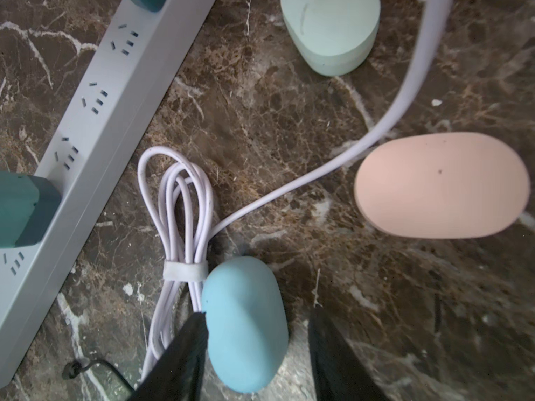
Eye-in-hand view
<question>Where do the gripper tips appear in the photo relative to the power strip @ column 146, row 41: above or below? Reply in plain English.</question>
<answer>In the photo, the gripper tips are below the power strip @ column 146, row 41.</answer>
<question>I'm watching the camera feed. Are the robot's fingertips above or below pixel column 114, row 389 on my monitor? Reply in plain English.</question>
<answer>The robot's fingertips appear above pixel column 114, row 389 in the 2D image.</answer>
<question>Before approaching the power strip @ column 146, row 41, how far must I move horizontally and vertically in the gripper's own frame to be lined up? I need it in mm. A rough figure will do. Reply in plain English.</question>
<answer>The sideways and vertical offset from the gripper's axis to the power strip @ column 146, row 41 is 72 mm to the left and 100 mm up.</answer>
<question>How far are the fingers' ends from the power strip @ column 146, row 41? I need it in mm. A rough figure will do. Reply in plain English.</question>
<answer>Measured at the fingertips, my distance to the power strip is 166 mm.</answer>
